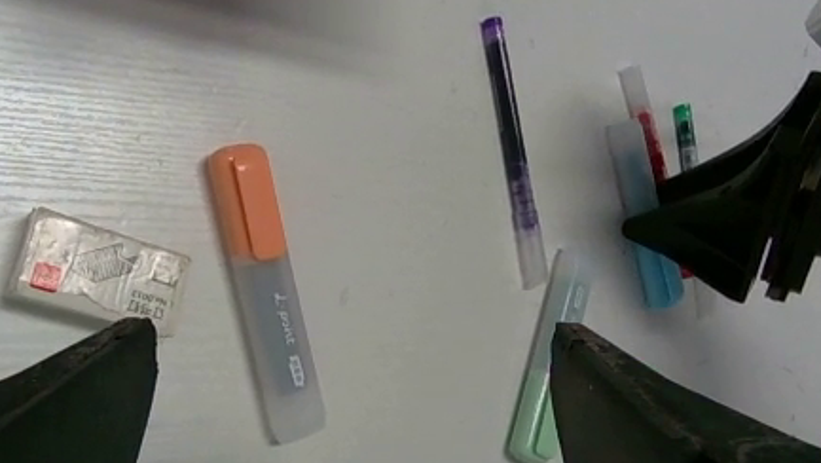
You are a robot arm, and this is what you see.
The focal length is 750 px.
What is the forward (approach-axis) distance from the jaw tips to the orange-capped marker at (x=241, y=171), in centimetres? The orange-capped marker at (x=241, y=171): 12.2 cm.
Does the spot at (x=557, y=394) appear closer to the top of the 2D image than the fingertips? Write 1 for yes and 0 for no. 0.
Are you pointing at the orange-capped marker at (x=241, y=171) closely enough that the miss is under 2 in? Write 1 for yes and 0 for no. 0
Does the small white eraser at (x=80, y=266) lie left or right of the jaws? My answer: left.
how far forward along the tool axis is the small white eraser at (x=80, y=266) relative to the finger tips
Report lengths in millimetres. About 69 mm.
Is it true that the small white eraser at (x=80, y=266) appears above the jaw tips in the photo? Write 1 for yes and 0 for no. 1.
